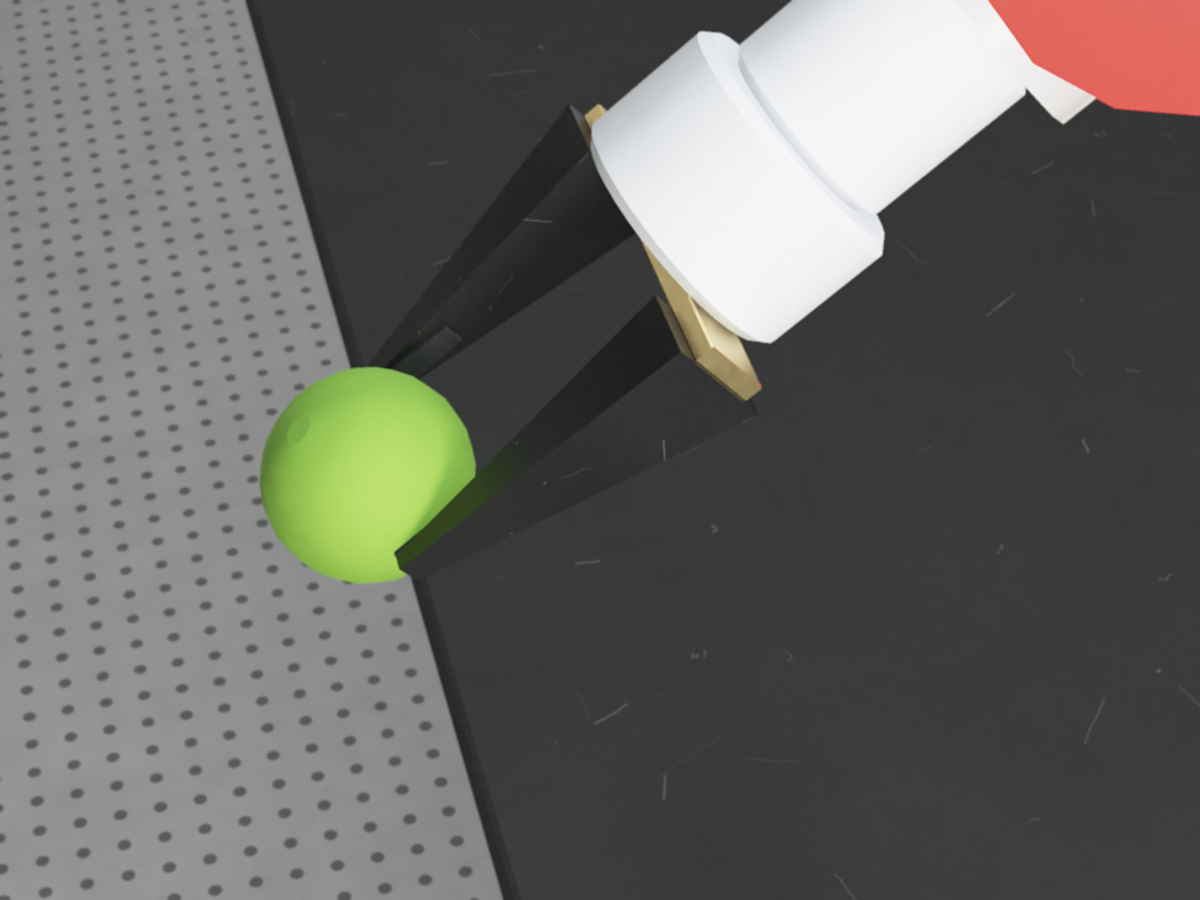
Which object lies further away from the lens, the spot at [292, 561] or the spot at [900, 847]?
I'd go with the spot at [292, 561].
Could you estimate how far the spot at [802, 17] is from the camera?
Approximately 564 mm.
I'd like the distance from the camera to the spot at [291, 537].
That's 612 mm.
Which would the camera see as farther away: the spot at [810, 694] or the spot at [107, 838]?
That would be the spot at [107, 838].
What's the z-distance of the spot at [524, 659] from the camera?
Around 842 mm.
